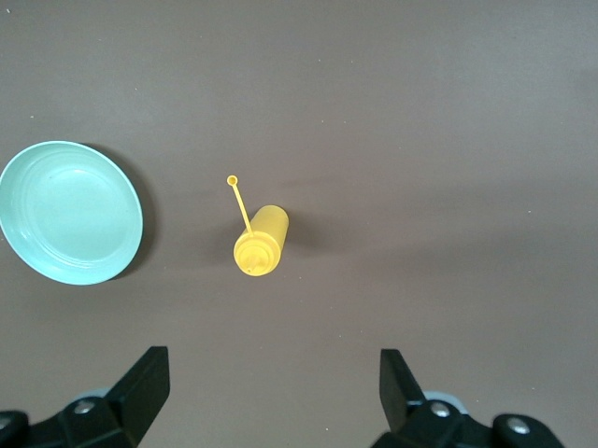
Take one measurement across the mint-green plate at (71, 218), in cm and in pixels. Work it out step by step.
Actual span ≈ 19.8 cm
Opposite edges: (71, 143), (71, 284)
Span in pixels = 284 - 143 = 141 px
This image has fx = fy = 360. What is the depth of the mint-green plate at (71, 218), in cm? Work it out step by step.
Distance = focal length · actual span / span in pixels = 360 · 19.8 / 141 = 50.6 cm
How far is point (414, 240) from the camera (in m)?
0.500
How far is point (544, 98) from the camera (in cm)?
45.2
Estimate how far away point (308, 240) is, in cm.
50.5
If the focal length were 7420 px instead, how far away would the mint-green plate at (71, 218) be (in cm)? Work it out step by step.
Distance = focal length · actual span / span in pixels = 7420 · 19.8 / 141 = 1042.0 cm
